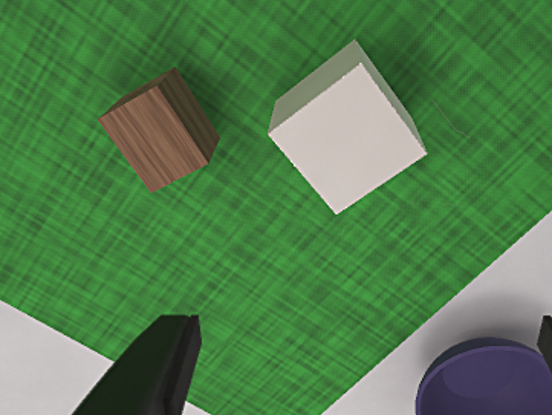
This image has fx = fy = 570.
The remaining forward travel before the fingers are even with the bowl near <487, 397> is 18.1 centimetres.
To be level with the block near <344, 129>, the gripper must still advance 13.4 centimetres.
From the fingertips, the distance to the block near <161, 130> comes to 17.0 centimetres.
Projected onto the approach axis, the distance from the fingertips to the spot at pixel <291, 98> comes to 16.2 centimetres.
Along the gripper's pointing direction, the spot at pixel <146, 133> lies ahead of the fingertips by 14.8 centimetres.
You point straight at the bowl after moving 10.1 centimetres to the right and 20.0 centimetres down.
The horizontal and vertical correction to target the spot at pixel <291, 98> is 2.4 centimetres to the left and 0.3 centimetres up.
